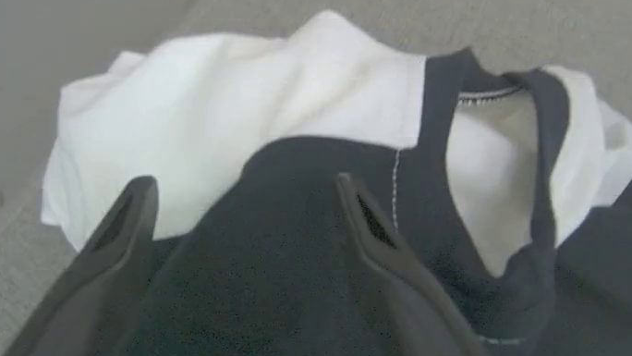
> As seen in the photo, which lies farther from the camera: the garment at pixel (x=237, y=100) or pixel (x=279, y=18)?
Pixel (x=279, y=18)
> What distance separates pixel (x=435, y=194) from the garment at pixel (x=237, y=100)?
71 millimeters
> distance from camera to pixel (x=257, y=184)?
131 millimeters
> What is the depth separation between pixel (x=309, y=197) and pixel (x=209, y=108), the farther of the two?
26 millimeters
> Not the pixel distance, the real one: how far is pixel (x=209, y=108) from pixel (x=309, y=197)?
54 millimeters
> Depth reading at pixel (x=422, y=25)?
288 millimeters
